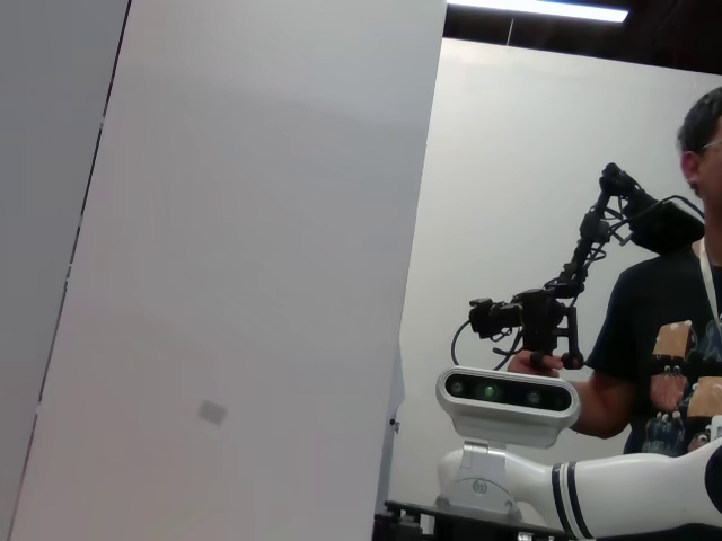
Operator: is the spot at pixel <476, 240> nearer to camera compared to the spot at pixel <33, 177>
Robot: no
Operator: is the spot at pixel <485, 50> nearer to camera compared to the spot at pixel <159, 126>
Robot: no
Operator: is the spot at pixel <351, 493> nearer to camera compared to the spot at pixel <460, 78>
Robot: yes
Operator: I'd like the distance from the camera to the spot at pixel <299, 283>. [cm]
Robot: 82.8 cm
